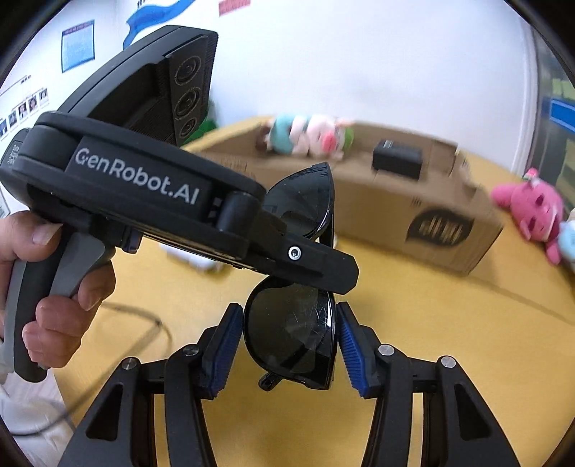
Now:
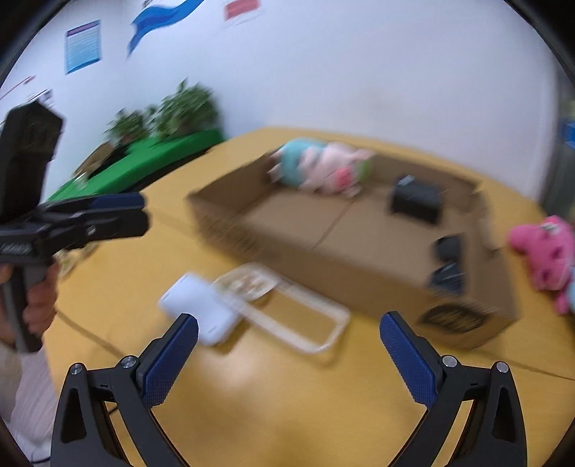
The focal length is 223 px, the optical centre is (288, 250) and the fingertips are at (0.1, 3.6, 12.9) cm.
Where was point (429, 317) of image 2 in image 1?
[417, 229]
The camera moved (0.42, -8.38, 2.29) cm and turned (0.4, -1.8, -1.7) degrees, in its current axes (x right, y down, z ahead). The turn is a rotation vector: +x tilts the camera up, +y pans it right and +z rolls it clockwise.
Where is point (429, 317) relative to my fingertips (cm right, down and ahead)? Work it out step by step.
In image 1: (417, 229)
Lens distortion: too large to triangulate
Estimated depth ≈ 18.3 cm
Right of the camera ≈ 14.2 cm
Down from the camera ≈ 6.8 cm
From the fingertips = (right, down, depth) − fingertips = (14.2, 6.8, 18.3) − (0.1, 3.6, 12.9) = (14.1, 3.2, 5.4) cm
Would closing now pinch that exact spot? no
